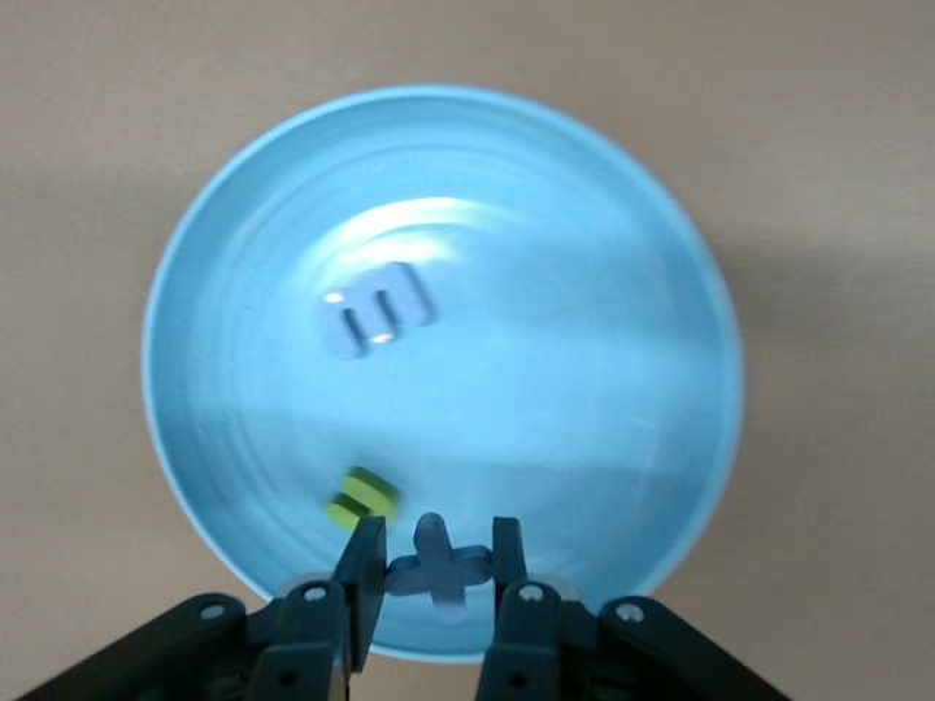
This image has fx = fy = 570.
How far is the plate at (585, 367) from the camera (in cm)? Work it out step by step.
Physical size: about 19.5 cm
Edge pixels: (144, 333), (739, 357)
Size in pixels = sqrt((739 - 144)^2 + (357 - 333)^2) = 595 px
Depth = focal length * physical size / size in pixels = 570 * 19.5 / 595 = 18.7 cm
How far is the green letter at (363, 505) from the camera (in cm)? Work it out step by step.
Physical size: about 2.5 cm
Edge pixels: (349, 530), (380, 477)
Size in pixels = sqrt((380 - 349)^2 + (530 - 477)^2) = 61 px
Depth = focal length * physical size / size in pixels = 570 * 2.5 / 61 = 23.4 cm
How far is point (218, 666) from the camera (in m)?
0.105
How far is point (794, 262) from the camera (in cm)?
19.3
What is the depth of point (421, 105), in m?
0.171
